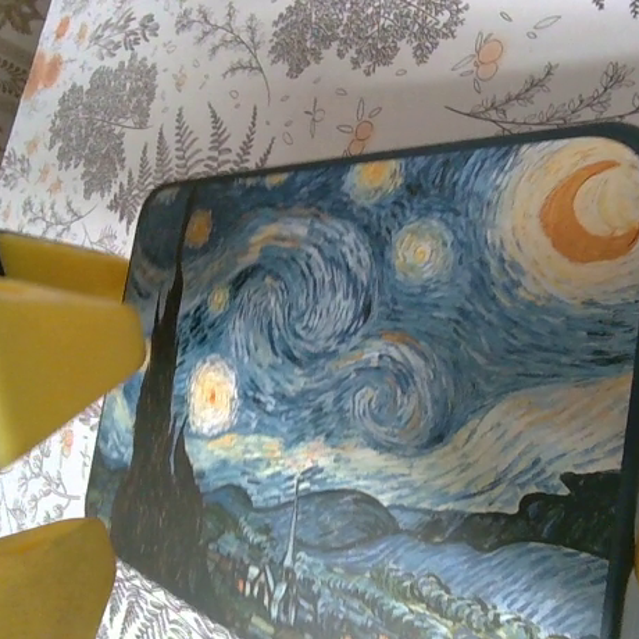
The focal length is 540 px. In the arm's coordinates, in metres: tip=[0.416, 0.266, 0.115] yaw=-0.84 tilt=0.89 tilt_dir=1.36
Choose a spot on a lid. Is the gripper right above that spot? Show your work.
Lid: at (404, 375)
Spot straight below the gripper: (438, 527)
Offset right in the picture ≈ -0.006 m
Offset up in the picture ≈ 0.032 m
Picture right, in the arm's axes = (cos(yaw), sin(yaw)) = (cos(-0.84), sin(-0.84)) = (0.667, -0.745)
Picture up, in the arm's axes = (-sin(yaw), cos(yaw)) = (0.745, 0.667)
Move = offset right × picture right + offset up × picture up = -0.006 × (0.667, -0.745) + 0.032 × (0.745, 0.667) = (0.020, 0.026) m
New position = tip + move = (0.416, 0.266) + (0.020, 0.026) = (0.436, 0.292) m
Length of the move = √(0.020² + 0.026²) = 0.033 m
Lined up (within 0.02 m)? 0.033 ≥ 0.02, so no
